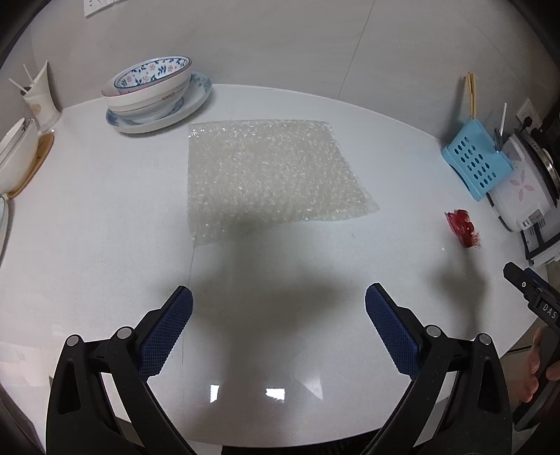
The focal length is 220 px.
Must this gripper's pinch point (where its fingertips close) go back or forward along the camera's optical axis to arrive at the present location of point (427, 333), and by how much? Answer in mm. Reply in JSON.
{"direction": "back", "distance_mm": 69}

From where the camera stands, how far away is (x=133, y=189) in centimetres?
22.2

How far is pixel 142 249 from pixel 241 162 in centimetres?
15.7

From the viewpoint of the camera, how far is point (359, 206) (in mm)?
260

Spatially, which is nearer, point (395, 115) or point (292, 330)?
point (292, 330)

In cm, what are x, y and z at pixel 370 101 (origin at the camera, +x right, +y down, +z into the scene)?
(19.5, -27.3, 36.7)

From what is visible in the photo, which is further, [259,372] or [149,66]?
[149,66]

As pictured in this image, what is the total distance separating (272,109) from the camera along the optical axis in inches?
12.83

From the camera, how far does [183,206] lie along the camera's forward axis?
0.22m

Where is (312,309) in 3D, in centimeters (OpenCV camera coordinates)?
(3.3, 7.7, 19.7)

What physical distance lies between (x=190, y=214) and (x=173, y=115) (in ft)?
0.52

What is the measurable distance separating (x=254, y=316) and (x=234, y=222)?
0.319 ft

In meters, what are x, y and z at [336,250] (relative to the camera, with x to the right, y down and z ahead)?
(0.064, 0.022, 0.228)

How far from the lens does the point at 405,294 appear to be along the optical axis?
0.22 m

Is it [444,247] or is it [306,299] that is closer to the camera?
[306,299]

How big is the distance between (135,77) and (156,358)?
410mm

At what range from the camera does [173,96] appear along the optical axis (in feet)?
0.78

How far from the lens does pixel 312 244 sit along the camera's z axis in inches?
8.94

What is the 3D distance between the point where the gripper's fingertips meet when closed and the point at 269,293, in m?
0.07

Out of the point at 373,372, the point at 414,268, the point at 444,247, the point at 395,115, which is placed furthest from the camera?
the point at 395,115

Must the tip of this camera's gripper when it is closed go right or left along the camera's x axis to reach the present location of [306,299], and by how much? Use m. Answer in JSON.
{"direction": "right", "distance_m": 0.027}

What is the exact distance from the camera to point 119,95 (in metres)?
0.18

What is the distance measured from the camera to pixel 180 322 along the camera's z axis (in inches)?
3.55

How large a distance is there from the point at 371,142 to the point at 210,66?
0.33 metres

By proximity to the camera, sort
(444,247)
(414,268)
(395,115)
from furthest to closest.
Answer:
(395,115) > (444,247) > (414,268)

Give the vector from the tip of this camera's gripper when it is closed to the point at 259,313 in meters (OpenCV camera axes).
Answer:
(-0.017, 0.042, 0.058)

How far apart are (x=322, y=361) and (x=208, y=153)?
27.6 centimetres
